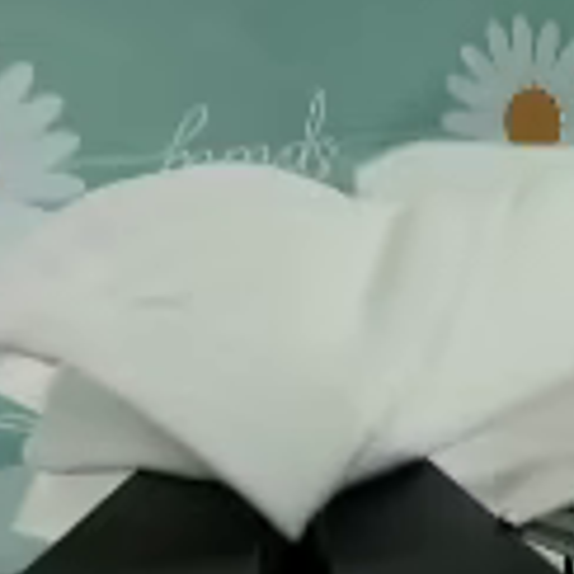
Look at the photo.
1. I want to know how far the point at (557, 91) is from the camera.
Somewhere near 24.6 inches.
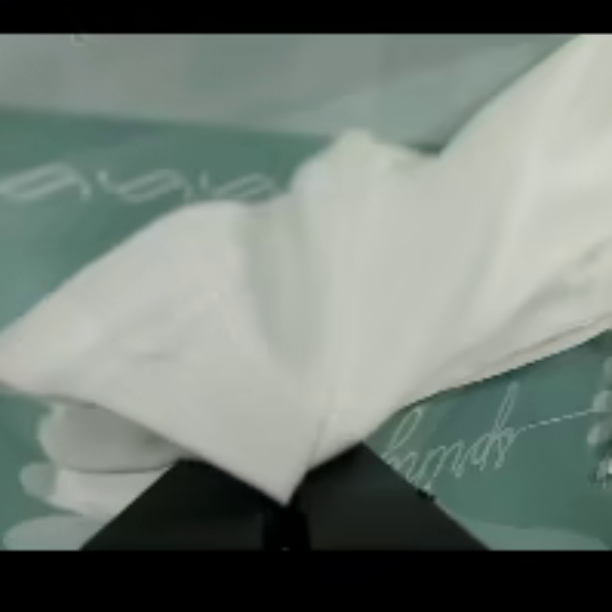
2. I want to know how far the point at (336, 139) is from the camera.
Somewhere near 10.3 inches.
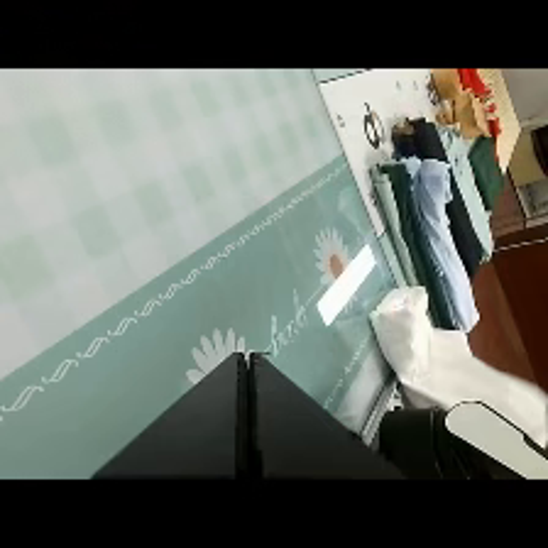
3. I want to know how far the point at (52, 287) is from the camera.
Somewhere near 16.7 inches.
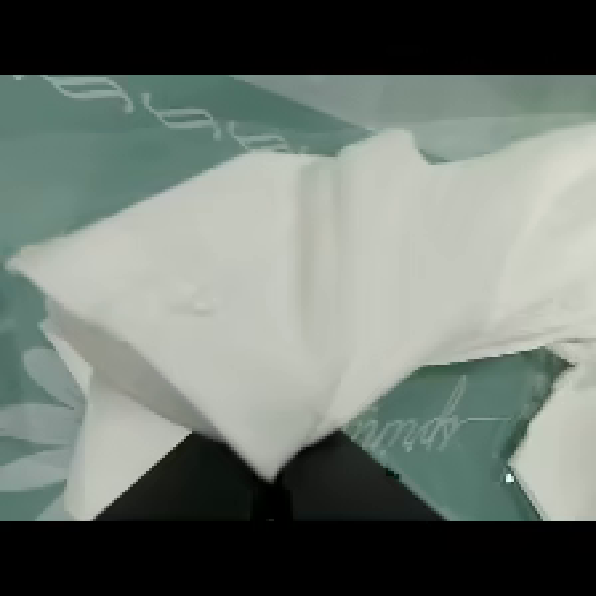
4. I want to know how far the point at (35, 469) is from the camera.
Somewhere near 8.7 inches.
